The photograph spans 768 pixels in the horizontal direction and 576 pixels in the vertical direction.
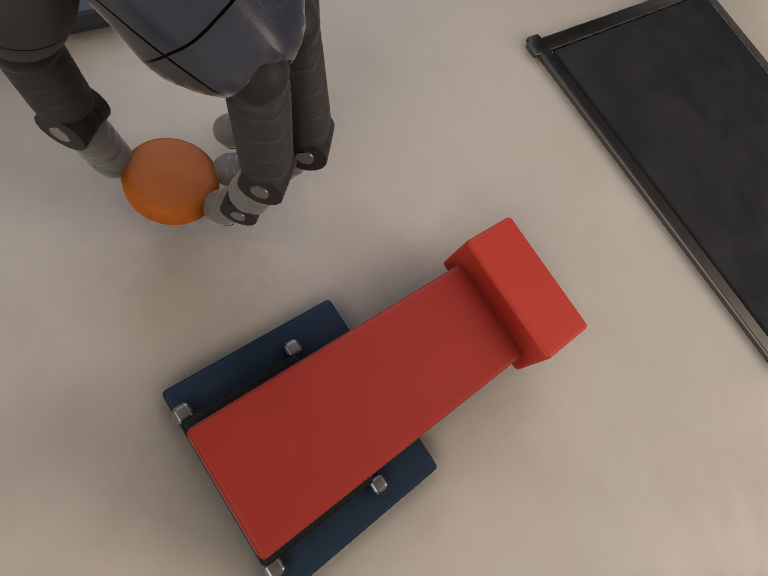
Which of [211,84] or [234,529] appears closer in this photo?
[211,84]

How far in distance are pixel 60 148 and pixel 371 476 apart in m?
0.196

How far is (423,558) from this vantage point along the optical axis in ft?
0.702

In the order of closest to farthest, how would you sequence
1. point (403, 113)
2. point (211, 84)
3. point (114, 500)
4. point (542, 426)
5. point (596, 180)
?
1. point (211, 84)
2. point (114, 500)
3. point (542, 426)
4. point (403, 113)
5. point (596, 180)

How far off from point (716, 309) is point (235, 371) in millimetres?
305

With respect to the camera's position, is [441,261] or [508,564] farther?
[441,261]

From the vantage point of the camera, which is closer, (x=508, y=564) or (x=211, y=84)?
(x=211, y=84)

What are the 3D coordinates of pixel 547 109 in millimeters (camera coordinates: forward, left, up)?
(340, -111, 121)

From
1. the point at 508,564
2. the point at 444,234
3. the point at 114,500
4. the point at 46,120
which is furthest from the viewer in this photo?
the point at 444,234

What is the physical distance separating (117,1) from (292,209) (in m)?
0.148

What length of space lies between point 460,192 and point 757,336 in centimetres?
21.9

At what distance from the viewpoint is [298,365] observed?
0.618 feet

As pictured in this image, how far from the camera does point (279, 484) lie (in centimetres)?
17.2

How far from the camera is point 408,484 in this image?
0.698 ft

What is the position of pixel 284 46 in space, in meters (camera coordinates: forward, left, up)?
(0.121, 0.024, 0.058)

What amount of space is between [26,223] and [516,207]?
0.809ft

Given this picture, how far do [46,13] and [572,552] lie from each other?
0.279 metres

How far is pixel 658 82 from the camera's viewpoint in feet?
1.267

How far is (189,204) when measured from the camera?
7.64 inches

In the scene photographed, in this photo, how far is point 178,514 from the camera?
0.624 feet

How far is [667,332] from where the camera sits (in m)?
0.306

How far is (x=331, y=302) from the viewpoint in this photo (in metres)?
0.230

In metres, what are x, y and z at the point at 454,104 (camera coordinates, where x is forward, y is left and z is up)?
(0.312, -0.044, 0.114)
